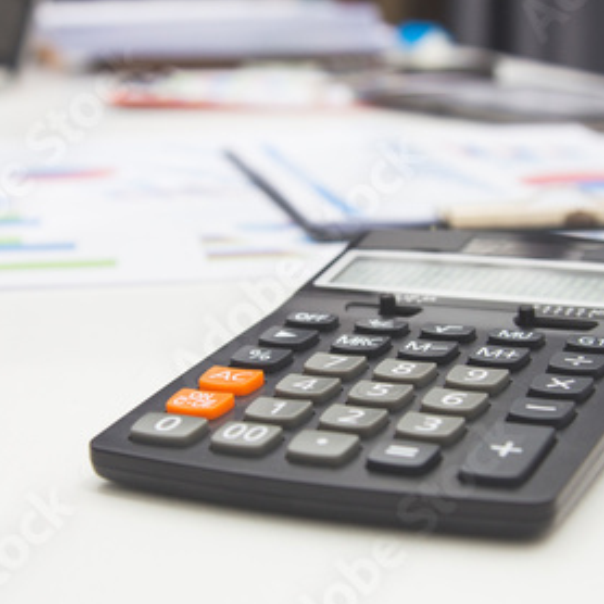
| depth at the black calculator at pixel (426, 383) | 525 millimeters |
| the calculator keypad at pixel (392, 398) → the black calculator at pixel (426, 383) length | 18 millimeters |
| the number key at pixel (168, 429) camera range | 502 millimeters |
| spatial distance the number key at pixel (168, 429) to the point at (548, 435) | 104 millimeters |
| camera-to-calculator keypad at pixel (392, 398) distance | 510 millimeters |
| depth to the point at (548, 435) | 489 millimeters |
| the point at (101, 505) to the point at (561, 444) straight line | 126 millimeters |
